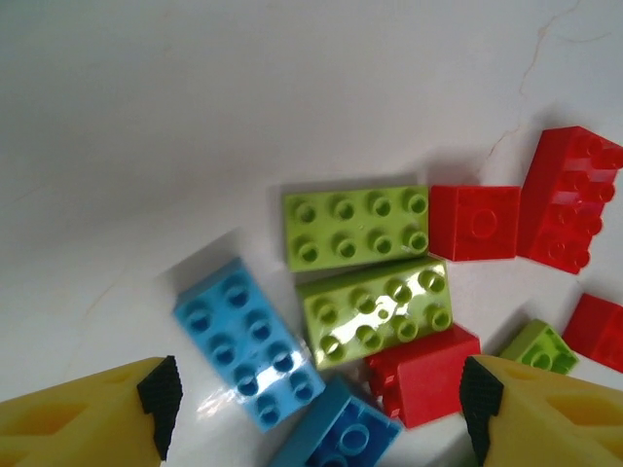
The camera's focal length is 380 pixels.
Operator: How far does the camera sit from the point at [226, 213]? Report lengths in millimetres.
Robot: about 156 mm
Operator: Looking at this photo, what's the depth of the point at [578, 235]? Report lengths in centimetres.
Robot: about 18 cm
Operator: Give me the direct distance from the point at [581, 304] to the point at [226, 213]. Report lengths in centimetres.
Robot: about 19 cm
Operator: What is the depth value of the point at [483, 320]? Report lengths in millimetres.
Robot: about 195 mm
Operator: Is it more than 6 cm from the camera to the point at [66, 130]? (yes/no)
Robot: yes
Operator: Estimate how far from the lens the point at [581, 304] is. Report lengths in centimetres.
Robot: about 21 cm
